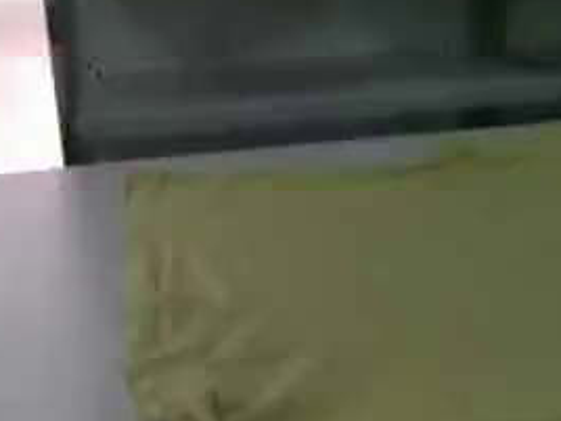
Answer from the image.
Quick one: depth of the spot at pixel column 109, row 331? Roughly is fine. About 335mm.
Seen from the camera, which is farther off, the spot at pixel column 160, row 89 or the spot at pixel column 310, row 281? The spot at pixel column 160, row 89.
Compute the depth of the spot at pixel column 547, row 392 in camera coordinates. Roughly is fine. About 291mm.
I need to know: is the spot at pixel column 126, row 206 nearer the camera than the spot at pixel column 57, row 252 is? No.
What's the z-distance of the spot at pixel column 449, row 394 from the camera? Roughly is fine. About 287mm.
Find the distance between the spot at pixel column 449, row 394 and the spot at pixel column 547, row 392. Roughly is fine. About 39mm.
